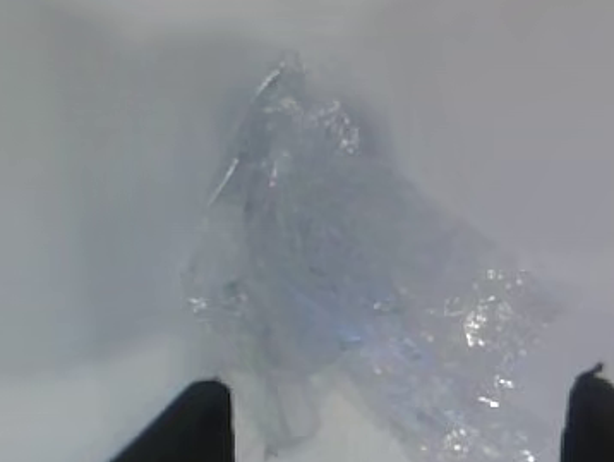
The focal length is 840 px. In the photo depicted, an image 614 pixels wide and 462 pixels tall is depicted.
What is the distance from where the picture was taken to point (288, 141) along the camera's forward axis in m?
0.163

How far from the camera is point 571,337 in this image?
0.175 meters

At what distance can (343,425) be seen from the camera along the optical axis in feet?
0.555

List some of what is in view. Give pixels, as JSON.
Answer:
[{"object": "crumpled clear plastic sheet", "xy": [367, 301]}]

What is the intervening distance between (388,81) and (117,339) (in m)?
0.071

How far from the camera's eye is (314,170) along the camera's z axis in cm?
16.4

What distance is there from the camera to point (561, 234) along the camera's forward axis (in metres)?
0.173

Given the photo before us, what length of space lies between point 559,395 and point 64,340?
0.327 feet

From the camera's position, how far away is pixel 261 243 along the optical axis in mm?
164

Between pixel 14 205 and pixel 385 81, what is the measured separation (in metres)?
0.072

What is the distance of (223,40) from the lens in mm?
160

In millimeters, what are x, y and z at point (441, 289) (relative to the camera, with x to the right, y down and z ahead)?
(27, 12, 170)

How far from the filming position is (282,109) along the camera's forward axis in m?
0.163

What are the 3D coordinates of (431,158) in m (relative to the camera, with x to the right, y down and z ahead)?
(0.025, -0.014, 0.167)

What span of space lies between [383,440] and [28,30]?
4.03 inches
